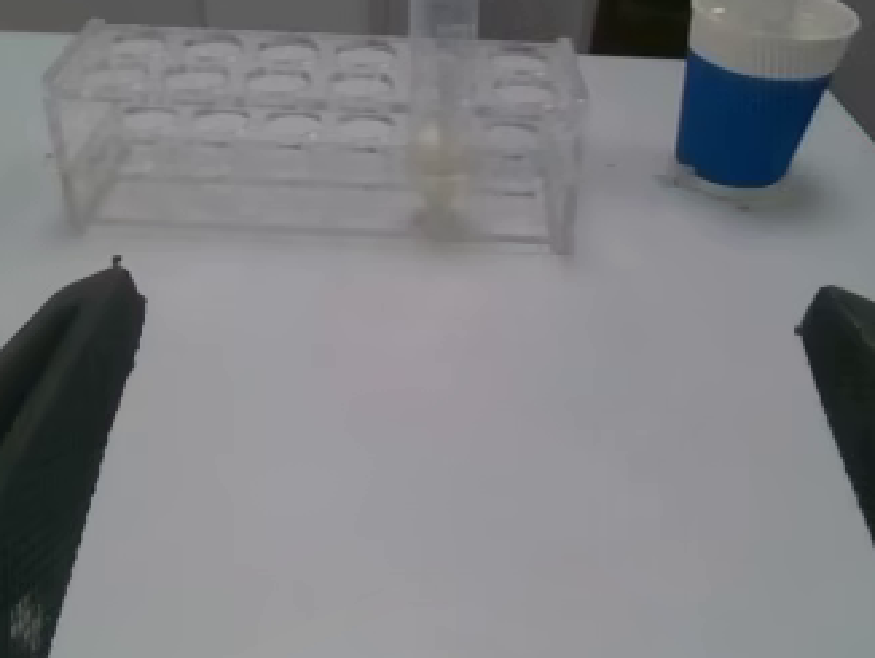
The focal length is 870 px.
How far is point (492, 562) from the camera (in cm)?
27.9
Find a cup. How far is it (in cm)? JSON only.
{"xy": [771, 30], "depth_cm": 40.8}
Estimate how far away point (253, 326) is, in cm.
36.6
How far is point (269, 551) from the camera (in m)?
0.280
